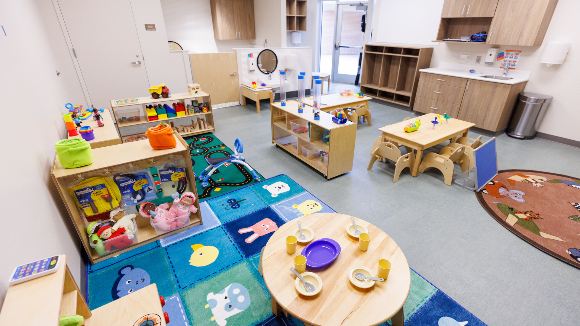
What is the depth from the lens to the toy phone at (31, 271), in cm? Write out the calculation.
Edge pixels: (9, 278), (60, 262)
Actual size parallel to the image plane: about 19.7 cm
Apparent size = sqrt((60 - 9)^2 + (278 - 262)^2) = 53 px
Focal length: about 270 px
Distance = focal length * actual size / apparent size = 270 * 19.7 / 53 = 100.4 cm
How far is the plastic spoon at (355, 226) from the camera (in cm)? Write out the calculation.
Edge pixels: (352, 216), (359, 236)
Actual size parallel to the image plane: about 13.3 cm
Apparent size = sqrt((359 - 352)^2 + (236 - 216)^2) = 21 px
Distance = focal length * actual size / apparent size = 270 * 13.3 / 21 = 171.0 cm
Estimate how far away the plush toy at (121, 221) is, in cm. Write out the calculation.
Edge pixels: (110, 217), (133, 222)
Actual size parallel to the image plane: about 20.4 cm
Apparent size = sqrt((133 - 110)^2 + (222 - 217)^2) = 24 px
Distance = focal length * actual size / apparent size = 270 * 20.4 / 24 = 229.5 cm
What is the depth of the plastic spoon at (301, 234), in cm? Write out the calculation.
Edge pixels: (300, 220), (301, 240)
Actual size parallel to the image plane: about 12.1 cm
Apparent size = sqrt((301 - 300)^2 + (240 - 220)^2) = 20 px
Distance = focal length * actual size / apparent size = 270 * 12.1 / 20 = 163.3 cm
